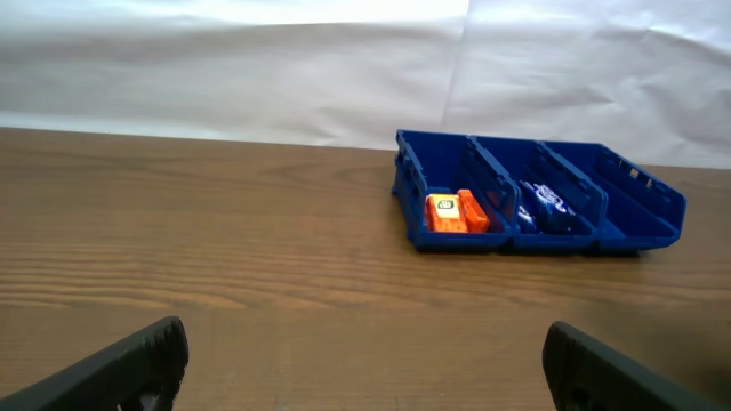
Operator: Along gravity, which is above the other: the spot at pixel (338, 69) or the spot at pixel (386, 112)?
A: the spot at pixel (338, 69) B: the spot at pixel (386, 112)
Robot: A
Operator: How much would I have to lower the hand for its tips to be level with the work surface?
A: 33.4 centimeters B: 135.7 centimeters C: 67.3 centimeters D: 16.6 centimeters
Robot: D
